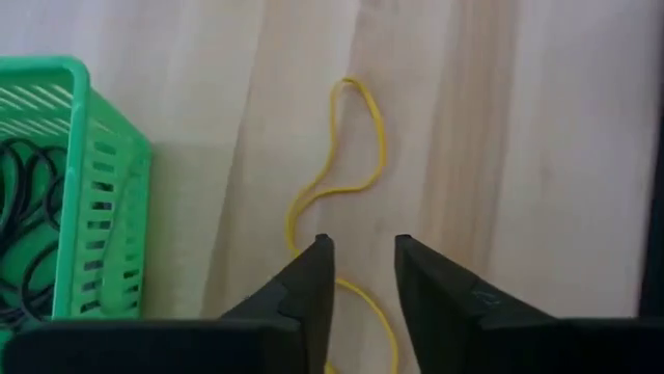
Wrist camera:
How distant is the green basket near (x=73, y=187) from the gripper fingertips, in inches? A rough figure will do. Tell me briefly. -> Around 4 in, I'd say.
